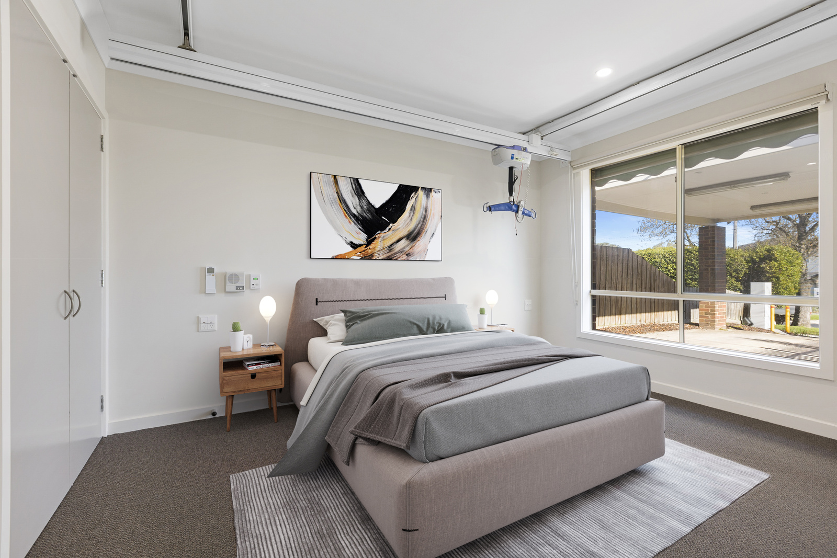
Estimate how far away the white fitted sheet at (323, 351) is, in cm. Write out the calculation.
Opposite edges: (341, 342), (314, 369)
Real size ≈ 28.8 cm
Size in pixels = √((341 - 314)² + (369 - 342)²) = 38 px
Focal length ≈ 390 px
Distance = focal length × real size / size in pixels = 390 × 28.8 / 38 = 295.6 cm
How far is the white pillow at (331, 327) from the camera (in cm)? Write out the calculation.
Opposite edges: (314, 320), (343, 314)
Real size ≈ 24.3 cm
Size in pixels = √((343 - 314)² + (320 - 314)²) = 30 px
Distance = focal length × real size / size in pixels = 390 × 24.3 / 30 = 315.9 cm
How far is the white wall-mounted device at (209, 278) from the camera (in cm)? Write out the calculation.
Opposite edges: (210, 266), (210, 293)
Real size ≈ 21.0 cm
Size in pixels = 293 - 266 = 27 px
Distance = focal length × real size / size in pixels = 390 × 21.0 / 27 = 303.3 cm
